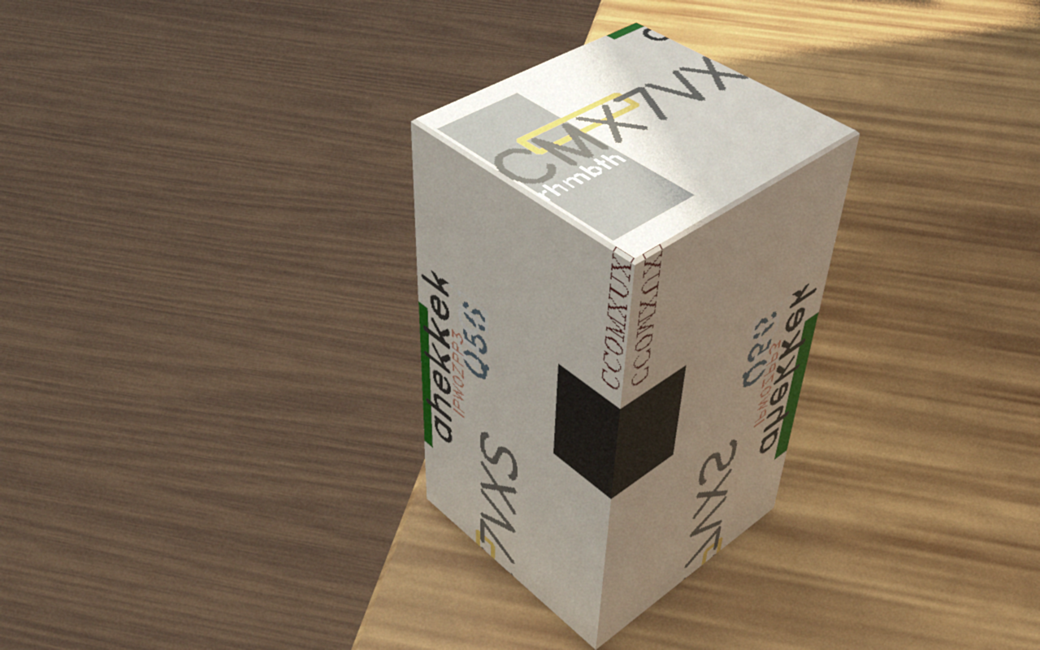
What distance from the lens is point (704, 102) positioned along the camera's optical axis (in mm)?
280

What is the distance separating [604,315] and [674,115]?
0.054 meters

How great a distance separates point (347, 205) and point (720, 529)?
1.461 meters

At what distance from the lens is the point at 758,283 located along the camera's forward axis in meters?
0.276

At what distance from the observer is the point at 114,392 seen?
1.454 m

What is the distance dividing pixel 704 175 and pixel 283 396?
1.242m

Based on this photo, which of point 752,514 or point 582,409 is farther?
point 752,514

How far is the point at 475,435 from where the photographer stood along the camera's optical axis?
31.5 centimetres

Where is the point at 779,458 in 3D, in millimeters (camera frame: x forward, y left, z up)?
(338, -70, -36)

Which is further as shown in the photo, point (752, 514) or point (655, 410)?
point (752, 514)

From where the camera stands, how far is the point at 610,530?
0.942 feet

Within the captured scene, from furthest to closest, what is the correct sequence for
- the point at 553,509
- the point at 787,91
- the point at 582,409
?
1. the point at 787,91
2. the point at 553,509
3. the point at 582,409

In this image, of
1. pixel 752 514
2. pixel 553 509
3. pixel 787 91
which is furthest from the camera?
pixel 787 91

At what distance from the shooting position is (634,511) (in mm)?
291

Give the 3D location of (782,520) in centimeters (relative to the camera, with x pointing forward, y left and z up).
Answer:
(35.1, -7.4, -5.5)

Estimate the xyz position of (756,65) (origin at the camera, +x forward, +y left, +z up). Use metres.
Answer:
(0.549, -0.104, 0.114)

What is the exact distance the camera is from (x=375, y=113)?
1.936 metres

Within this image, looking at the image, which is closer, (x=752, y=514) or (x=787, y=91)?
(x=752, y=514)

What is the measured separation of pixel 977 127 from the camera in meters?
0.513

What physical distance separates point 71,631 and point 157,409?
0.999ft

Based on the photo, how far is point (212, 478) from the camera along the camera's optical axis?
1356 millimetres

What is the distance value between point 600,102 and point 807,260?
0.197 ft
